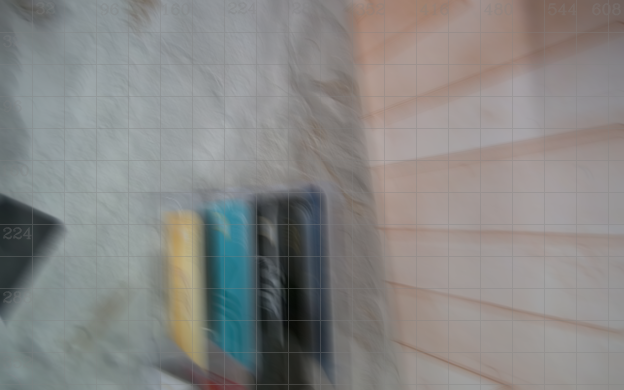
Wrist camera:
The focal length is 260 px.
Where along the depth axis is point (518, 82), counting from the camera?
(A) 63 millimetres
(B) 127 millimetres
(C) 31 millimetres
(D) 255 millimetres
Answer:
(D)
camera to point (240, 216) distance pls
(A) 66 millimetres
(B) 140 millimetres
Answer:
(B)
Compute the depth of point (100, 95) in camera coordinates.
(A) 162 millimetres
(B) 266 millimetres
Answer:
(A)
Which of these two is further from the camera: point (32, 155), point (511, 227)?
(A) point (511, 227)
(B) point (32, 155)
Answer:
(A)
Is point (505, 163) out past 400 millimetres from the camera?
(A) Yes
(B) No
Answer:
(B)
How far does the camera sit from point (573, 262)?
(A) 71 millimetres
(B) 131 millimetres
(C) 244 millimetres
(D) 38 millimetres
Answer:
(C)
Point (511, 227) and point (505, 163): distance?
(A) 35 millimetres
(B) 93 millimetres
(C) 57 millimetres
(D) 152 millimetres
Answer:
(C)
